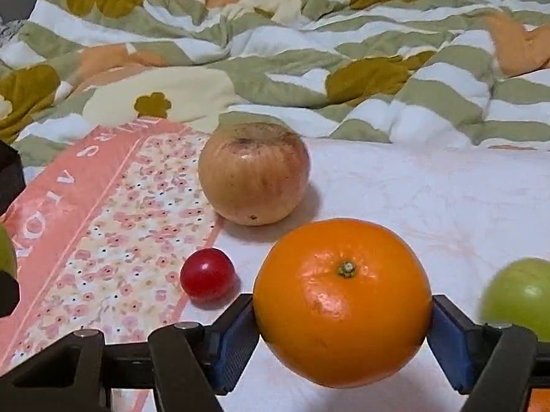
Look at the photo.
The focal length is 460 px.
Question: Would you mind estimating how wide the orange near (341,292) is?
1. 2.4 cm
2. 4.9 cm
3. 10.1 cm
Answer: 2. 4.9 cm

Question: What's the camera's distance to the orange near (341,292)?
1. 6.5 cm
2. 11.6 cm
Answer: 2. 11.6 cm

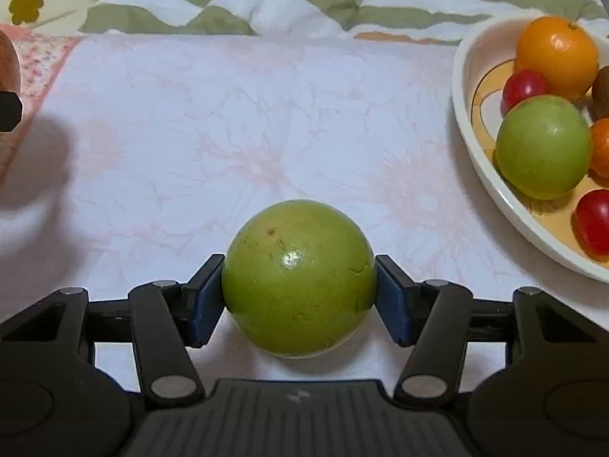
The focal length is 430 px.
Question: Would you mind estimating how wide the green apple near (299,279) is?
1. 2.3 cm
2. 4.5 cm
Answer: 2. 4.5 cm

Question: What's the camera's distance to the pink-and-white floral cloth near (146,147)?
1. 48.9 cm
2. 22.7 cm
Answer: 2. 22.7 cm

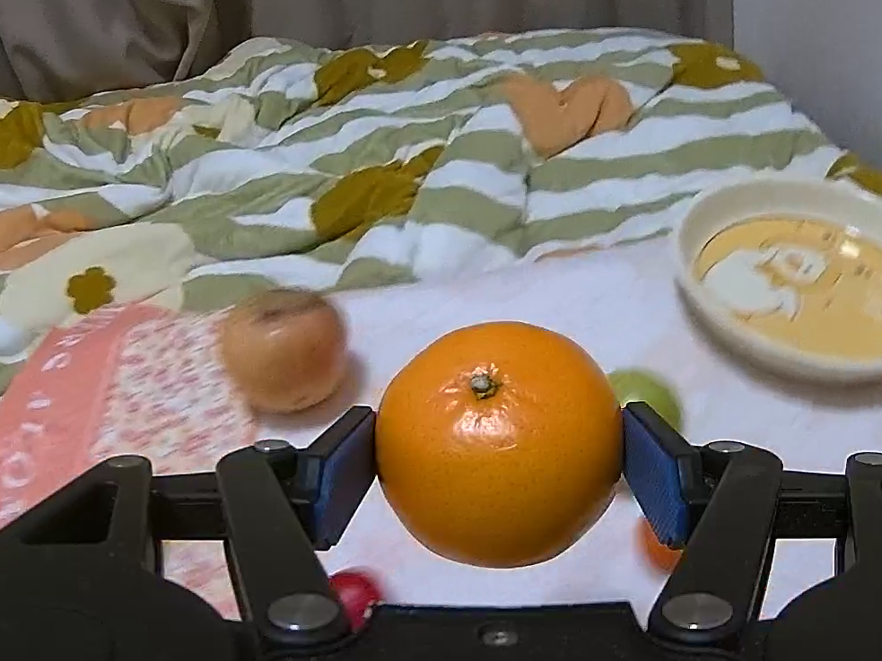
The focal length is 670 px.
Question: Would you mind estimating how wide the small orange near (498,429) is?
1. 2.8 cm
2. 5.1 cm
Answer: 2. 5.1 cm

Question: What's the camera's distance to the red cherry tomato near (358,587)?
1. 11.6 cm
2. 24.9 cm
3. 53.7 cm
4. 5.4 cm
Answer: 2. 24.9 cm

